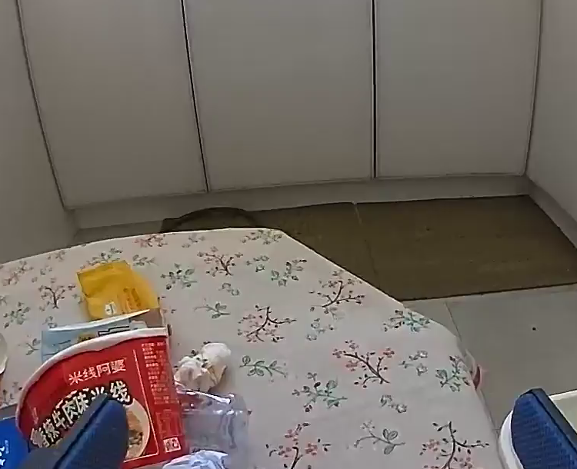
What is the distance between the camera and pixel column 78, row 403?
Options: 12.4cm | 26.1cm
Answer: 26.1cm
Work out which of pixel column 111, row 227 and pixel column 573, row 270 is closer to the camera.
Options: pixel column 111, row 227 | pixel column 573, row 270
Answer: pixel column 573, row 270
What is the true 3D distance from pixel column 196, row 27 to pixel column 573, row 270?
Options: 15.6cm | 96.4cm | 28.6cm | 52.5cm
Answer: 96.4cm
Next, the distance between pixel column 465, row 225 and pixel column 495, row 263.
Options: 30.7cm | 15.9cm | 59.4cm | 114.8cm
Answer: 15.9cm
